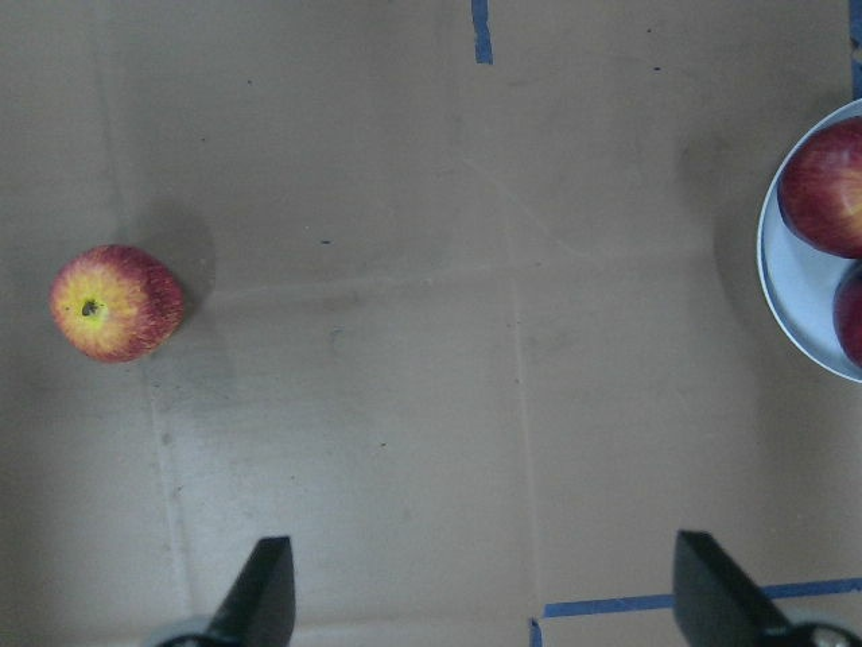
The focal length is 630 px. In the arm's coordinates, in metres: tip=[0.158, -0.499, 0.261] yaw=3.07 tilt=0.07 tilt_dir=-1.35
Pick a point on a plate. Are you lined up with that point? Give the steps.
Plate: pixel (800, 276)
Spot straight below the gripper: (463, 396)
Offset right in the image ≈ 0.218 m
Offset up in the image ≈ 0.074 m
Image right, in the arm's axes = (cos(yaw), sin(yaw)) = (cos(3.07), sin(3.07)) = (-0.997, 0.072)
Image up, in the arm's axes = (-sin(yaw), cos(yaw)) = (-0.072, -0.997)
Move = offset right · image right + offset up · image up = 0.218 · (-0.997, 0.072) + 0.074 · (-0.072, -0.997) = (-0.223, -0.058) m
New position = tip + move = (0.158, -0.499) + (-0.223, -0.058) = (-0.065, -0.557) m
Distance to move = √((-0.223)² + (-0.058)²) = 0.230 m
Lined up (within 0.02 m)? 0.230 ≥ 0.02, so no
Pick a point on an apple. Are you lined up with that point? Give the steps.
Apple: pixel (115, 297)
Spot straight below the gripper: (463, 396)
Offset right in the image ≈ -0.198 m
Offset up in the image ≈ 0.071 m
Image right, in the arm's axes = (cos(yaw), sin(yaw)) = (cos(3.07), sin(3.07)) = (-0.997, 0.072)
Image up, in the arm's axes = (-sin(yaw), cos(yaw)) = (-0.072, -0.997)
Move = offset right · image right + offset up · image up = -0.198 · (-0.997, 0.072) + 0.071 · (-0.072, -0.997) = (0.192, -0.085) m
New position = tip + move = (0.158, -0.499) + (0.192, -0.085) = (0.350, -0.584) m
Distance to move = √(0.192² + (-0.085)²) = 0.210 m
Lined up (within 0.02 m)? 0.210 ≥ 0.02, so no
